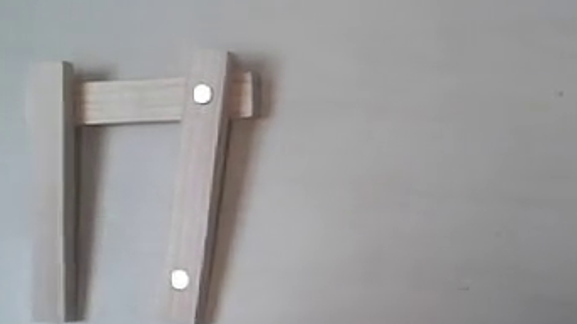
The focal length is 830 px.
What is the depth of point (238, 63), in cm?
33.7
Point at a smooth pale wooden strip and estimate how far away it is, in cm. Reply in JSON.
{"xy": [51, 103], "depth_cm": 34.9}
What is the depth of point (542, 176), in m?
0.29
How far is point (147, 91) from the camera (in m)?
0.34
